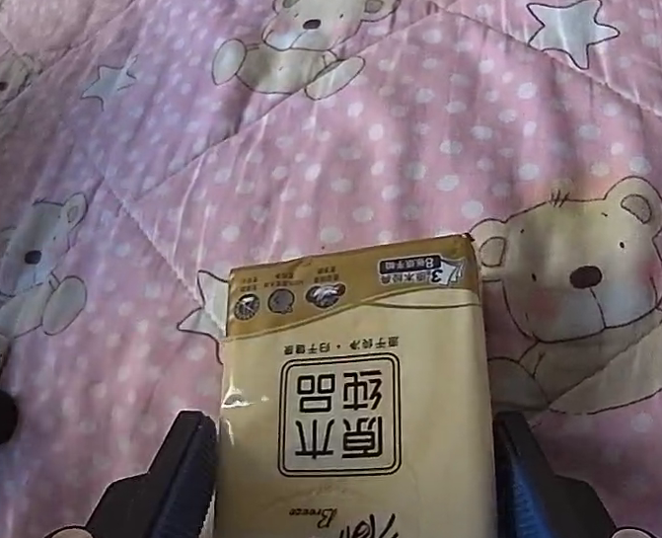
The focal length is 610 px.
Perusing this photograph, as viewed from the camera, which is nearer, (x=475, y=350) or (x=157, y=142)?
(x=475, y=350)

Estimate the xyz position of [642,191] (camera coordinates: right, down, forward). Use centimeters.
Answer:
(7.5, -1.9, 13.2)

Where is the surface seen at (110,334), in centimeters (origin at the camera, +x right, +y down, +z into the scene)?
(-6.4, 1.9, 16.9)

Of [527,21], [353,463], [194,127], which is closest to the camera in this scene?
[353,463]

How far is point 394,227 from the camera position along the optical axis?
0.152 m

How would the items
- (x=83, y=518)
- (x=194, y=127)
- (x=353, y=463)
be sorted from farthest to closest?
(x=194, y=127), (x=83, y=518), (x=353, y=463)

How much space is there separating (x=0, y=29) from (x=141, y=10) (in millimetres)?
132

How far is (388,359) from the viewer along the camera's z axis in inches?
4.38

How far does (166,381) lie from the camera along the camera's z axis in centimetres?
15.5

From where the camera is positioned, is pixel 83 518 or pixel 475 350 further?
pixel 83 518

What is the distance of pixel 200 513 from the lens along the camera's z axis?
0.331 ft

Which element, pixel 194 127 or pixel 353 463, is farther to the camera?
pixel 194 127

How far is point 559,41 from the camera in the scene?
0.160 meters

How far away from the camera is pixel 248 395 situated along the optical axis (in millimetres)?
116

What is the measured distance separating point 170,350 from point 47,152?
11.9 cm

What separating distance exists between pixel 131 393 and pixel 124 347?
0.014 meters

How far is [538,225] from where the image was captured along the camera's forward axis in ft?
0.454

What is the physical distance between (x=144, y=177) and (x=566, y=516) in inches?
6.44

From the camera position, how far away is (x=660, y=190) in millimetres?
131

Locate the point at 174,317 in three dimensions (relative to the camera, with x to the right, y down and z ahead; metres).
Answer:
(-0.043, 0.013, 0.163)

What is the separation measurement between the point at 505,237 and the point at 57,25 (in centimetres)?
25.9

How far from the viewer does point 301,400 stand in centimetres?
11.2

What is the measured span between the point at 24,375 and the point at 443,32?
0.171 meters
